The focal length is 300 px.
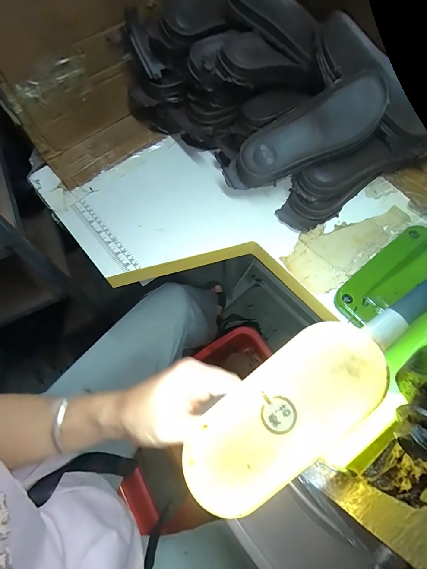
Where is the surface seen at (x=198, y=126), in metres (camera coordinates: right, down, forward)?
(-0.025, -0.267, 0.508)

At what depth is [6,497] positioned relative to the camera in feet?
0.793

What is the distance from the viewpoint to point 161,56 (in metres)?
0.509

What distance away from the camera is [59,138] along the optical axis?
1.716 ft

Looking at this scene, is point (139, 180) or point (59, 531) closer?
point (59, 531)

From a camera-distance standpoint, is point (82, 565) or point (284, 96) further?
point (284, 96)

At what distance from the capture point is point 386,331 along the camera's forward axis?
100mm

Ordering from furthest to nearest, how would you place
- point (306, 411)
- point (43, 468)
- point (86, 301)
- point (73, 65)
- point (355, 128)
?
point (86, 301), point (73, 65), point (355, 128), point (43, 468), point (306, 411)

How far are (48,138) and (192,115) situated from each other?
0.252m

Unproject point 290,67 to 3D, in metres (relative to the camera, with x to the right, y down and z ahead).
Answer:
(0.123, -0.345, 0.477)

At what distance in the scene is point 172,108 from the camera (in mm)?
529

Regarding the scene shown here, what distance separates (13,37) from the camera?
371 mm

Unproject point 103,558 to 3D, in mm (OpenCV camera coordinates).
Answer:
(-123, 307, 336)

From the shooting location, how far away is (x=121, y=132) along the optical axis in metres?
0.534

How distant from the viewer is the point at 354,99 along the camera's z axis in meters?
0.448

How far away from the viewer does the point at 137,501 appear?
20.47 inches

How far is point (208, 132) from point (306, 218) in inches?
8.71

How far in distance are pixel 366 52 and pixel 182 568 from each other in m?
0.796

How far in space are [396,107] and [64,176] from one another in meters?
0.551

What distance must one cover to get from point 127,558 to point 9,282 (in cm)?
57.2

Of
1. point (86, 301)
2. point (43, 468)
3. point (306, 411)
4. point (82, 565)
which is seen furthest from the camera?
point (86, 301)

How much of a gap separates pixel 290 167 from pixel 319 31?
0.788 ft

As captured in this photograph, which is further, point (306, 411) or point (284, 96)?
point (284, 96)
